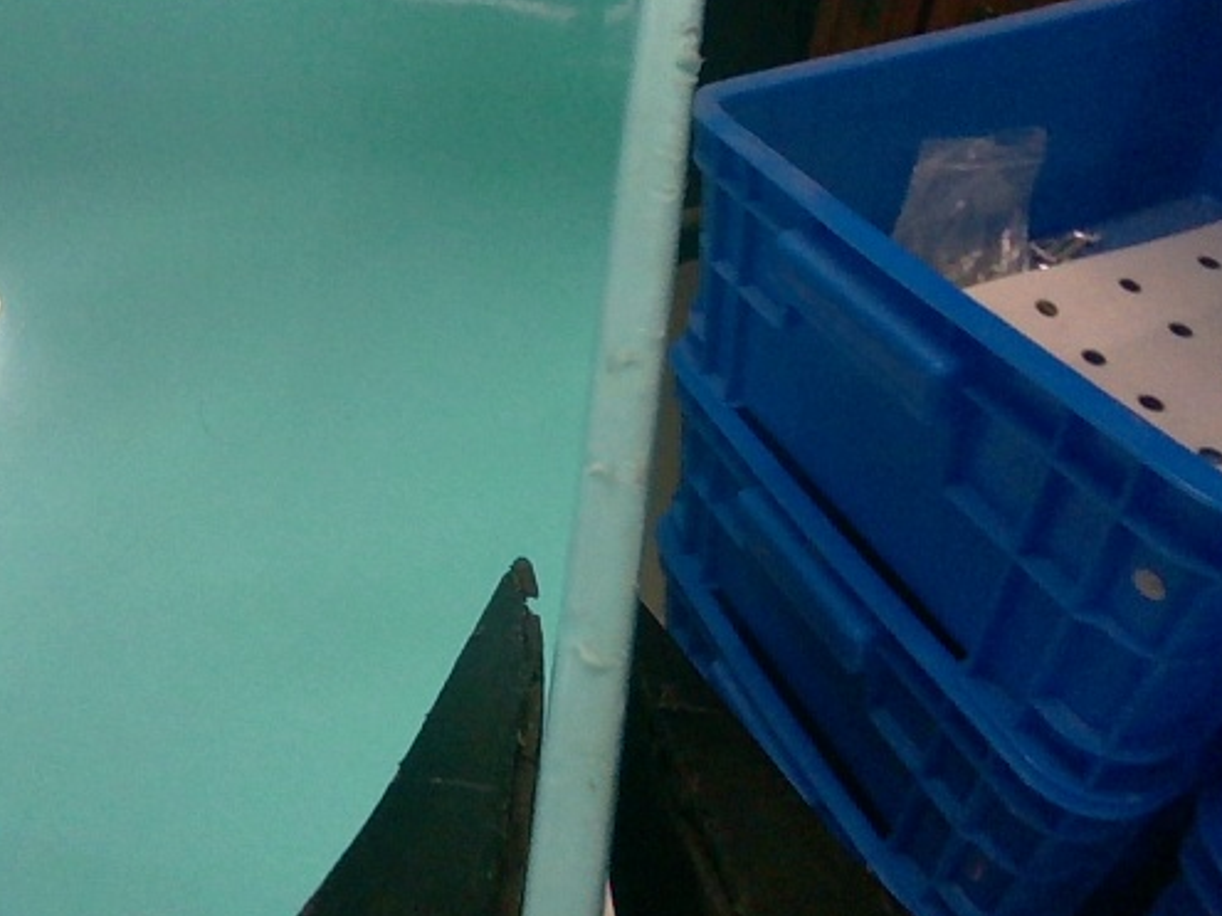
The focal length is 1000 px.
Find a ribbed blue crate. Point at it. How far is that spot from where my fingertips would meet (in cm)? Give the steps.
Where the fingertips would meet: pixel (564, 602), depth ≈ 10.1 cm
Ribbed blue crate: pixel (986, 838), depth ≈ 43.9 cm
Forward = object depth − fingertip depth = 43.9 − 10.1 = 33.8 cm
Right of the fingertips ≈ 21.8 cm
Down from the fingertips ≈ 18.3 cm
Straight-line distance = √(forward² + right² + down²) = √(33.8² + 21.8² + 18.3²) = 44.2 cm
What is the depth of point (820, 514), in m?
0.48
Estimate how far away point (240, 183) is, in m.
0.17
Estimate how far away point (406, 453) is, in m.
0.16
